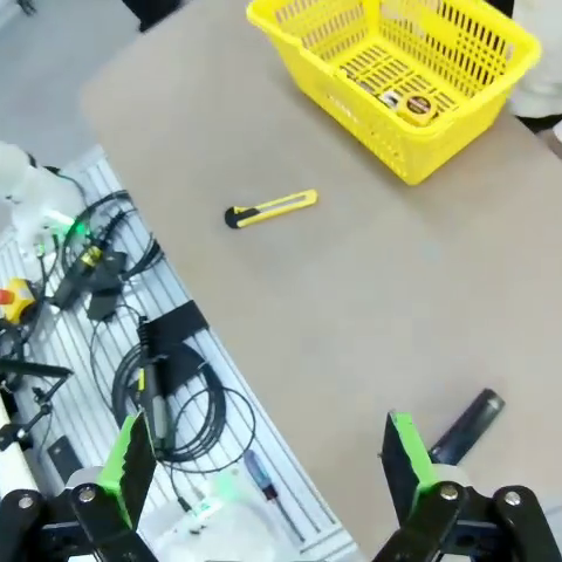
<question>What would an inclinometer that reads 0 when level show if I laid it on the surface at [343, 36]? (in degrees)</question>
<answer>82</answer>
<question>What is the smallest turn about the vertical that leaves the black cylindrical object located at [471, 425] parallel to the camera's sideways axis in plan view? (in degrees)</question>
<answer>44</answer>
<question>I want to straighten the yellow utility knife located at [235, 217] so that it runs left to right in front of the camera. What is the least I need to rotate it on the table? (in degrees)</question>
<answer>8</answer>
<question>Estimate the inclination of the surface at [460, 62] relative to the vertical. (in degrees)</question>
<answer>7</answer>
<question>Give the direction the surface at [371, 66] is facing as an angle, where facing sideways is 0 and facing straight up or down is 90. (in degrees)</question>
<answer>89</answer>
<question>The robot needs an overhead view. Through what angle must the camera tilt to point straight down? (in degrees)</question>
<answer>21</answer>
